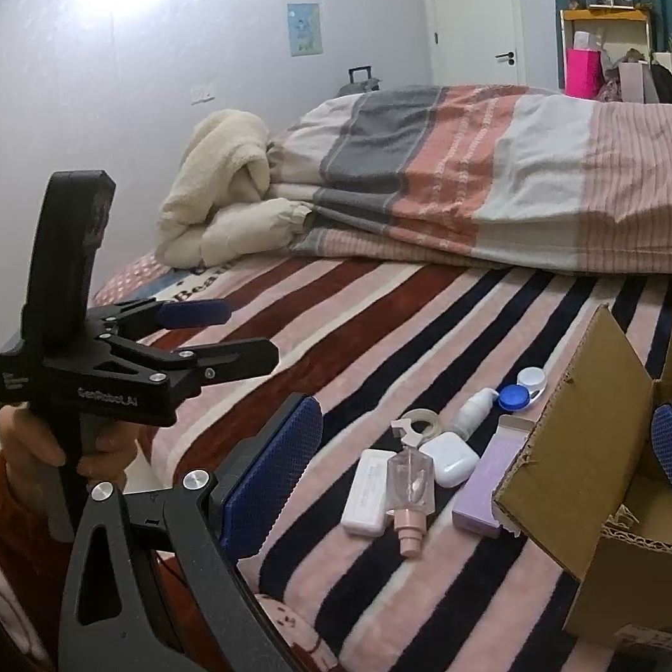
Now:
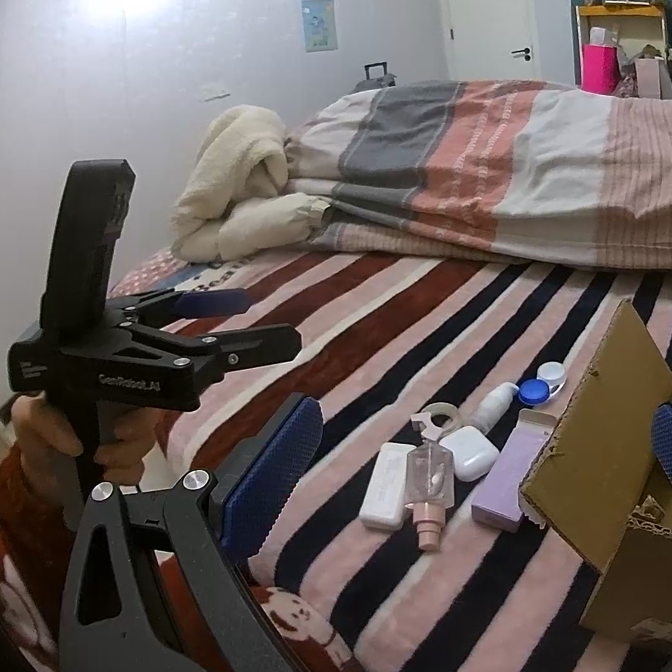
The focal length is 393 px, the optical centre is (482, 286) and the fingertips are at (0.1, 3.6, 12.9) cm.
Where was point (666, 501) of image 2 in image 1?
[646, 508]
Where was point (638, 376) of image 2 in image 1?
[616, 382]
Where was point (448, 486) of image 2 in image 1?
[429, 492]
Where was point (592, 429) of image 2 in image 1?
[569, 436]
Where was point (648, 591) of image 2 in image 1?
[626, 602]
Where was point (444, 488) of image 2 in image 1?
[424, 495]
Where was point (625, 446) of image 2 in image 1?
[603, 452]
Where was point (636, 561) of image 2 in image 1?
[613, 570]
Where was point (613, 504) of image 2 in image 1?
[594, 511]
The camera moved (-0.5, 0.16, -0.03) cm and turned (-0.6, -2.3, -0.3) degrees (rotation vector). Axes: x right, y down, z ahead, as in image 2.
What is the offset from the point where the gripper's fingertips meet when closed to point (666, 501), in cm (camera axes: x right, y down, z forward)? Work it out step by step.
In image 1: (646, 508)
Lens distortion: too large to triangulate
Estimated depth ≈ 24.0 cm
Right of the camera ≈ 13.9 cm
Down from the camera ≈ 16.2 cm
Offset = (right, down, depth) − fingertips = (13.9, 16.2, 24.0) − (0.1, 3.6, 12.9) = (13.8, 12.6, 11.1) cm
Would closing now pinch that exact spot? no
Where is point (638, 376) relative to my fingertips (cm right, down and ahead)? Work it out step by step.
In image 1: (616, 382)
Lens distortion: too large to triangulate
Estimated depth ≈ 21.2 cm
Right of the camera ≈ 9.1 cm
Down from the camera ≈ 5.3 cm
Offset = (right, down, depth) − fingertips = (9.1, 5.3, 21.2) − (0.1, 3.6, 12.9) = (9.0, 1.7, 8.3) cm
Would closing now pinch that exact spot? no
